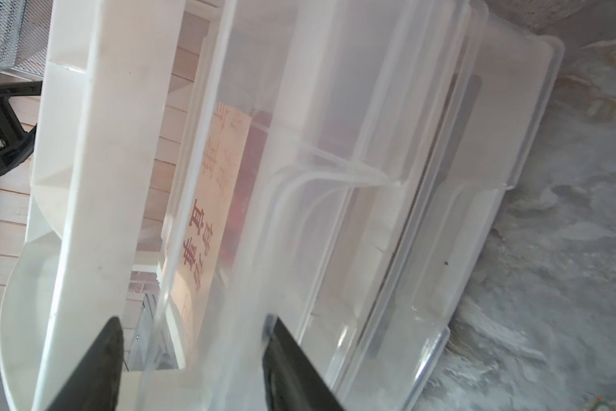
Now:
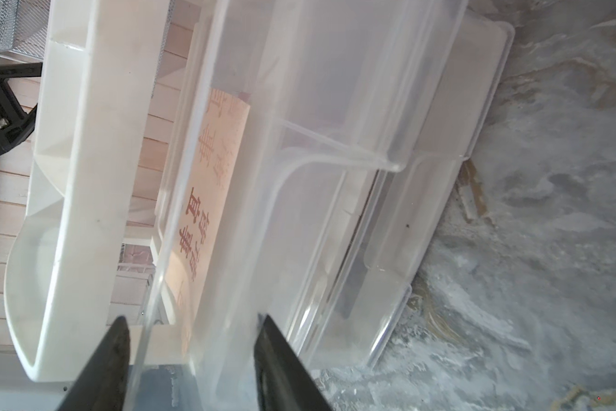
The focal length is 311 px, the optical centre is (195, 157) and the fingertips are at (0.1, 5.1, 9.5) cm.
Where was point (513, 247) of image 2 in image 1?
[521, 257]
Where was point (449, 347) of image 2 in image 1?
[463, 362]
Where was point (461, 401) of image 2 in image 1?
out of view
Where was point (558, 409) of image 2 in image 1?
out of view
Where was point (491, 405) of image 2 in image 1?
out of view
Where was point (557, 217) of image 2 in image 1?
[563, 228]
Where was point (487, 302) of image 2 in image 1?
[498, 313]
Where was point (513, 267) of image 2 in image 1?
[523, 277]
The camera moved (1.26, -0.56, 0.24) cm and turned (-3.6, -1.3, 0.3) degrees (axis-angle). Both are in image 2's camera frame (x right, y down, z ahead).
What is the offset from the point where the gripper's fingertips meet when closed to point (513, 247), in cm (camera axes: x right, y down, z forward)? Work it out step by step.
In image 1: (521, 257)
Lens distortion: small
With the camera's turn undone = (521, 257) rotated by (3.6, 1.3, -0.3) degrees = (531, 236)
Parallax in x = 531 - 513 = 18 px
Pixels from centre = 531 - 195 = 336 px
Depth = (focal length × move right - pixels from centre × move ahead) / parallax = (311 × 1.26 - 336 × 0.24) / 18 = (391.86 - 80.64) / 18 = 311.22 / 18 = 17.3 cm
Right of the camera ≈ 17.8 cm
Down from the camera ≈ 4.7 cm
Offset = (right, down, depth) - fingertips = (17.8, 4.7, 17.3) - (0.1, 5.1, 9.5) = (17.7, -0.4, 7.8) cm
Would the fingertips close on that exact spot? no
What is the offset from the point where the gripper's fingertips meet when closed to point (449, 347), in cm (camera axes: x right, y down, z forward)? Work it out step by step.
In image 1: (463, 362)
Lens distortion: small
With the camera's turn undone = (463, 362) rotated by (3.6, 1.3, -0.3) degrees = (466, 337)
Parallax in x = 466 - 449 = 17 px
Pixels from centre = 466 - 195 = 271 px
Depth = (focal length × move right - pixels from centre × move ahead) / parallax = (311 × 1.26 - 271 × 0.24) / 17 = (391.86 - 65.04) / 17 = 326.82 / 17 = 19.2 cm
Right of the camera ≈ 15.8 cm
Down from the camera ≈ 11.0 cm
Offset = (right, down, depth) - fingertips = (15.8, 11.0, 19.2) - (0.1, 5.1, 9.5) = (15.7, 5.9, 9.7) cm
Would the fingertips close on that exact spot? no
